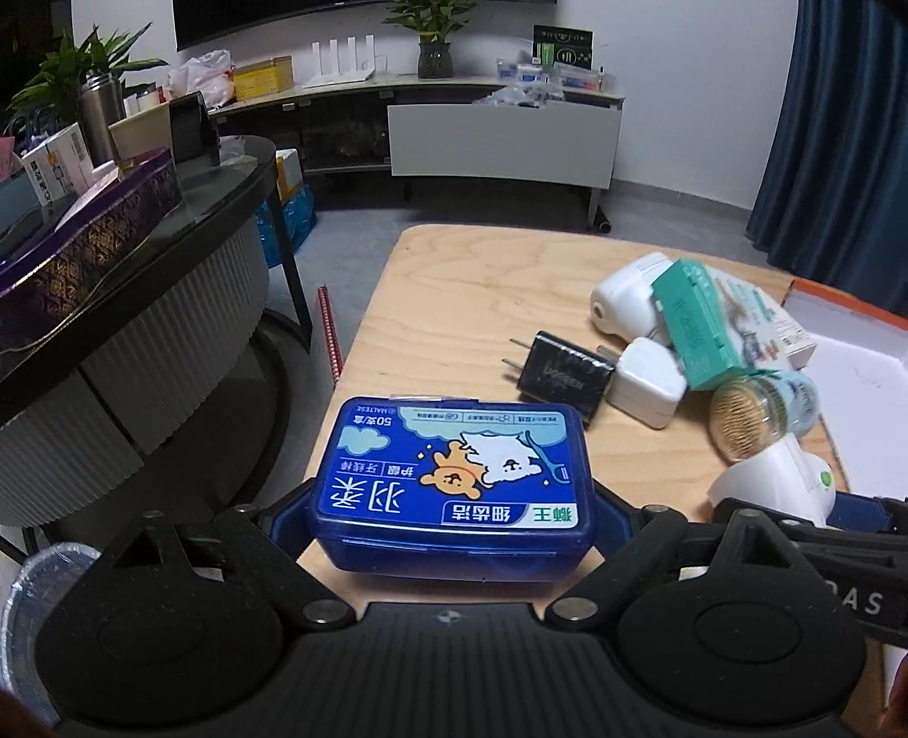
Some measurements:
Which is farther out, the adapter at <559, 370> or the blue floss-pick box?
the adapter
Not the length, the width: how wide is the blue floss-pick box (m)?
around 0.058 meters
